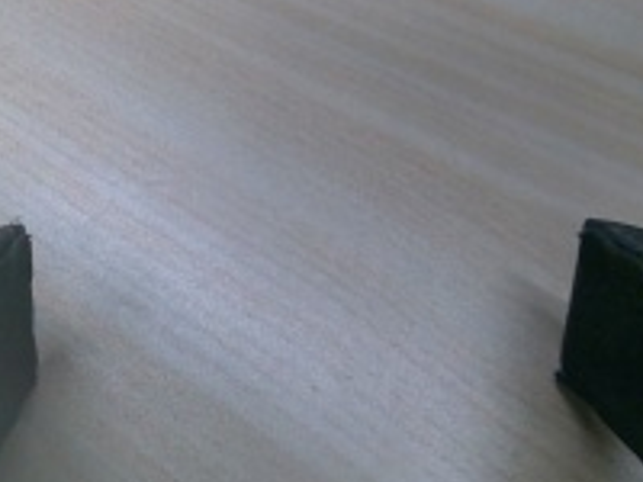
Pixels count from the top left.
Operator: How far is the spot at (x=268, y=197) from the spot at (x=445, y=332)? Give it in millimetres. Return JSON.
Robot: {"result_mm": 35}
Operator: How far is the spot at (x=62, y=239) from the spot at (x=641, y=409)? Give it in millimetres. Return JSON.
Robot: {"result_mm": 85}
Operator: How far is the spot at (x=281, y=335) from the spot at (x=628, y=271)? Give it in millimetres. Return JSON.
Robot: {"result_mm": 48}
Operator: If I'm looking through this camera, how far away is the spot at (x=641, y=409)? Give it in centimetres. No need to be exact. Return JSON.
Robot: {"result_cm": 8}
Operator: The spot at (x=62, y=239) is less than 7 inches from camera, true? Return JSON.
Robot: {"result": true}
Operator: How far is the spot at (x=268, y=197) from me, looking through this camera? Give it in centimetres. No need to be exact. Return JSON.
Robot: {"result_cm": 12}
